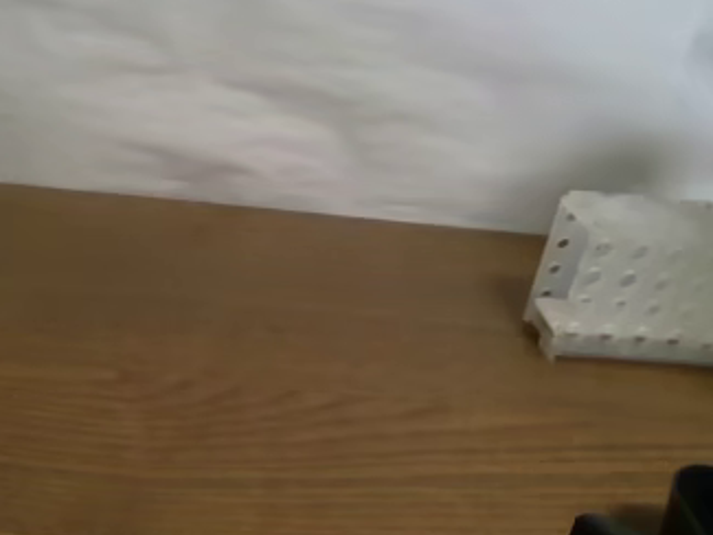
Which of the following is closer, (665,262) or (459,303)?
(665,262)

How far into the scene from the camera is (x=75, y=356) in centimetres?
40.1

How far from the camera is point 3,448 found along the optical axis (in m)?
0.324

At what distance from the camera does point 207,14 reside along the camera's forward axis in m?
0.555

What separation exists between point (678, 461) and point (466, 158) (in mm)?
302

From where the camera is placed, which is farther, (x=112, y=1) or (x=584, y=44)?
(x=584, y=44)

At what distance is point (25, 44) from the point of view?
0.550 m

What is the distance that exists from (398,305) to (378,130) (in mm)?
170

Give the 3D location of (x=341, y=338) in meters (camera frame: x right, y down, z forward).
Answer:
(-0.012, 0.047, 0.470)

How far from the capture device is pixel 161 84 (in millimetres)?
577

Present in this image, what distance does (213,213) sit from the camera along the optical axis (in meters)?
0.610

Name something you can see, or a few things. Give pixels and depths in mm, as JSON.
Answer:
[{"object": "white wall", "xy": [178, 31], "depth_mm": 559}, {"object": "rack", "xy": [694, 283], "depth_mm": 487}]

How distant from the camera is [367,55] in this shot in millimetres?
585

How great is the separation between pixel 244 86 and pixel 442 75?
158 millimetres

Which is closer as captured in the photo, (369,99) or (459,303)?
(459,303)

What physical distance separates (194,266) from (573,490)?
11.47 inches

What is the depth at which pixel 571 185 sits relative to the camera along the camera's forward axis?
65.4 cm

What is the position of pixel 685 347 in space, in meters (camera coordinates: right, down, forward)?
(0.207, 0.053, 0.508)
